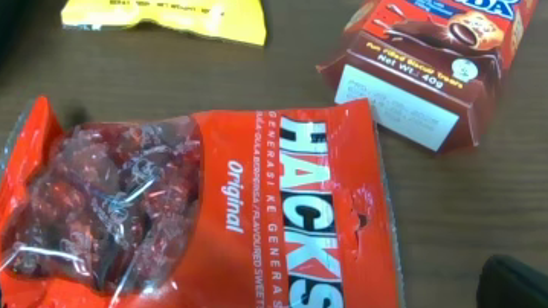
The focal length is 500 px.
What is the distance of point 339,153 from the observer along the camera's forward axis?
217 millimetres

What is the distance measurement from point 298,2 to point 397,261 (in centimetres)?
16.6

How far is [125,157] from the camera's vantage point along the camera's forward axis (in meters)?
0.19

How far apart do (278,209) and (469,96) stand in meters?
0.10

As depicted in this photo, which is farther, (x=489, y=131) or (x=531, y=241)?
(x=489, y=131)

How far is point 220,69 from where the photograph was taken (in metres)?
0.26

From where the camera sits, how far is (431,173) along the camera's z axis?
0.795 feet

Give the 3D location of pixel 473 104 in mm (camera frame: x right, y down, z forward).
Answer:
(84, -21, 216)

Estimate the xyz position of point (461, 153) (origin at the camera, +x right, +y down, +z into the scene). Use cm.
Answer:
(9.1, -0.1, 25.0)

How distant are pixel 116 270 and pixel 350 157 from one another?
0.344ft

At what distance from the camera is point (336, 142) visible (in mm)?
219

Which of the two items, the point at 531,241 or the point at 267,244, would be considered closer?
the point at 267,244

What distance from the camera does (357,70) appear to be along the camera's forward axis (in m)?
0.23

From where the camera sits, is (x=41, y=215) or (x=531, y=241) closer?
(x=41, y=215)

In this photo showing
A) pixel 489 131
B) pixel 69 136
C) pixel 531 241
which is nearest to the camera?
pixel 69 136

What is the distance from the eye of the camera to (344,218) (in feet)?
0.66

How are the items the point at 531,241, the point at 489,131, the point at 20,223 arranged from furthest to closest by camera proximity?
the point at 489,131
the point at 531,241
the point at 20,223

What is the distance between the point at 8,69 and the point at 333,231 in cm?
18.6

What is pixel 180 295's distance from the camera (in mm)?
166

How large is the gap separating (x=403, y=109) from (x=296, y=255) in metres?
0.09

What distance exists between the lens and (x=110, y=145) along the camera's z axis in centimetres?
19.5

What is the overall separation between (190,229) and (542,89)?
0.21 meters

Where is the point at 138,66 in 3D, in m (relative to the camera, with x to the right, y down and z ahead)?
(-0.073, -0.047, 0.257)
